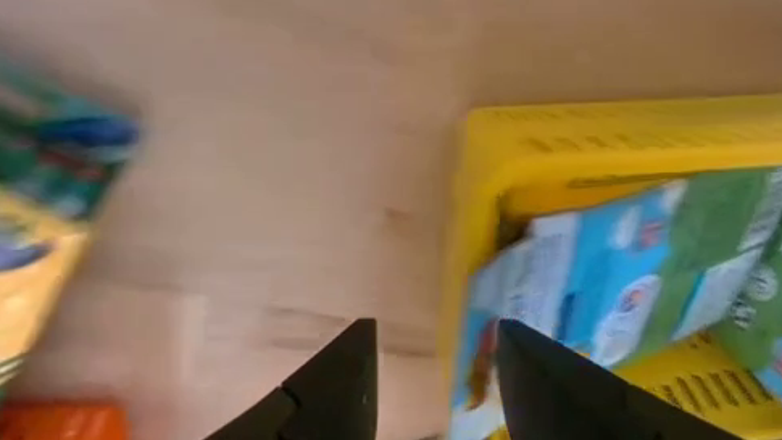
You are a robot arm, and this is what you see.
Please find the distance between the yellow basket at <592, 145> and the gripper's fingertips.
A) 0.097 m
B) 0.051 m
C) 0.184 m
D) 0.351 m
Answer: B
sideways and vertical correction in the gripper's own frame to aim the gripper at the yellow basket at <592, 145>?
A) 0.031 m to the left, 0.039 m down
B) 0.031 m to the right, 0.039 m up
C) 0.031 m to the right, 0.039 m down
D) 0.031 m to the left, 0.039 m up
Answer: B
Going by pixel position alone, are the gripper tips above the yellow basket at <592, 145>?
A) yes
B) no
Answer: B
